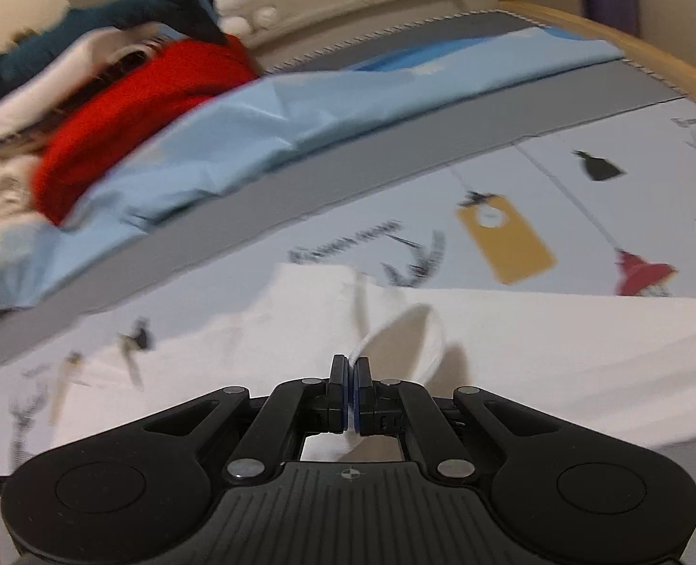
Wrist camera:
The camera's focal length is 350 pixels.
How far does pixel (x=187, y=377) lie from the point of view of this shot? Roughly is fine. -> 347 mm
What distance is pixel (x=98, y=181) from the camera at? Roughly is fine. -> 598 mm
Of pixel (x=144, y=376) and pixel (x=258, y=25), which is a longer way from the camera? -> Pixel (x=258, y=25)
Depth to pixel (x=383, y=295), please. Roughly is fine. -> 328 mm
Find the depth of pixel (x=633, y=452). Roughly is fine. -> 49 mm
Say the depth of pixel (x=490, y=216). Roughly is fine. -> 350 mm
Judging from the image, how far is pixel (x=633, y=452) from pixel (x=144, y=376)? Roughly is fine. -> 448 mm
